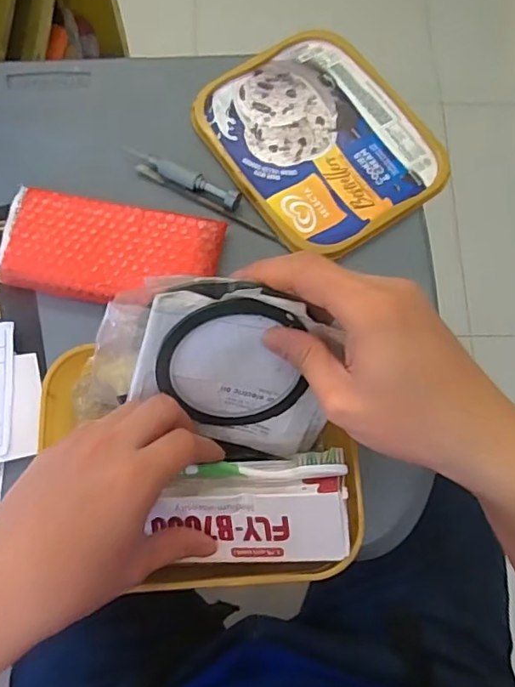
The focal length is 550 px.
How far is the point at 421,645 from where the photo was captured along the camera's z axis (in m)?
0.452

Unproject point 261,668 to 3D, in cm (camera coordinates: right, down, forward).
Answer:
(0.3, 26.0, 42.4)

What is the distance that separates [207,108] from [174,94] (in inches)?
1.44

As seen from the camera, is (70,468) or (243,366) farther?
(243,366)

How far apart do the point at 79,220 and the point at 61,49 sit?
0.836 metres

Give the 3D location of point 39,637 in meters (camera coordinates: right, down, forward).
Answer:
(-0.099, 0.134, 0.237)

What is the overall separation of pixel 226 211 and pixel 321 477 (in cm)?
24.4

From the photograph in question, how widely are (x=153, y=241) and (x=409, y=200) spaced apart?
0.217 meters

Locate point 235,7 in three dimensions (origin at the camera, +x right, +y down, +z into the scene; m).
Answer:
(-0.060, -0.893, 1.500)

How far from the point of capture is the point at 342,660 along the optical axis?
1.480 ft

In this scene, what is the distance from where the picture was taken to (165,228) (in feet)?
1.456

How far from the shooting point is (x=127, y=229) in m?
0.443

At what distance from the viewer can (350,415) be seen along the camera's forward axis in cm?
27.6

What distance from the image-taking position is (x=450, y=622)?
0.475m

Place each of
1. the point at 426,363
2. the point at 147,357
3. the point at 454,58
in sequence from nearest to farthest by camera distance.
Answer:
the point at 426,363, the point at 147,357, the point at 454,58

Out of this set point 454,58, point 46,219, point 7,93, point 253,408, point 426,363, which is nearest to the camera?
point 426,363

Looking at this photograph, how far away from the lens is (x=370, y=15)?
155.6 cm

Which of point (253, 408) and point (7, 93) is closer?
point (253, 408)

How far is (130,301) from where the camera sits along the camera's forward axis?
30.5 cm

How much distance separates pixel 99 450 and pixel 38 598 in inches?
2.86

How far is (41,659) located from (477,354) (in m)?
1.040

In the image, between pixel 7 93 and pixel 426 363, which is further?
pixel 7 93

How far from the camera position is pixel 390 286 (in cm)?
26.6
